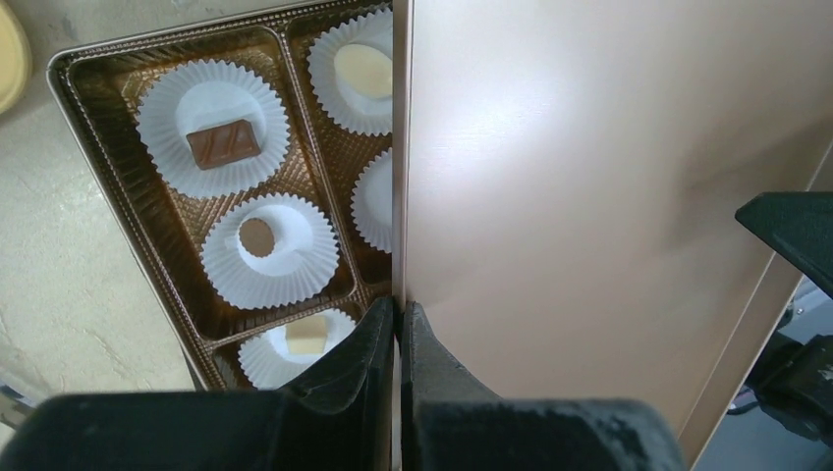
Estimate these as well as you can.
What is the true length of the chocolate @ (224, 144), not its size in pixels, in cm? Approximately 3.4 centimetres
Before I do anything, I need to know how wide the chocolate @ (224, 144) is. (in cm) Approximately 2.0 centimetres
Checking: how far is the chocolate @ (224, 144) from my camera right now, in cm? Approximately 23.8 centimetres
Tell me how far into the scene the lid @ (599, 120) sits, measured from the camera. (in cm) Approximately 14.6 centimetres
